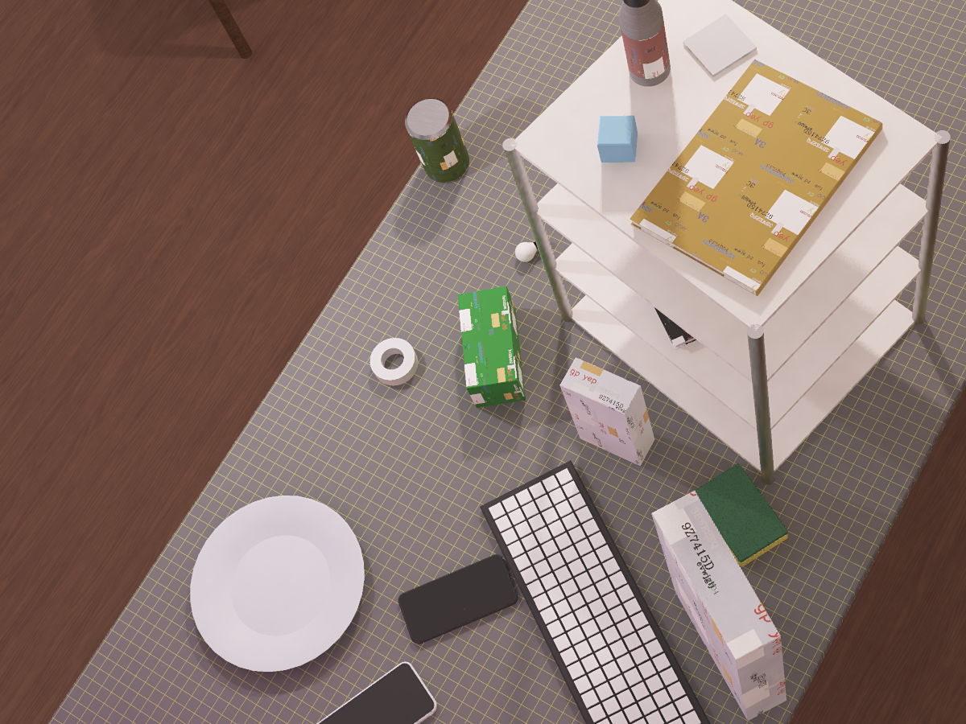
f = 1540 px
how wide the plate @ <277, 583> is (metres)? 0.23
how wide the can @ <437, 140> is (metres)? 0.06
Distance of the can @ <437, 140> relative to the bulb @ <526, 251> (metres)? 0.19
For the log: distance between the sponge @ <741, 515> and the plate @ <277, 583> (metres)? 0.60
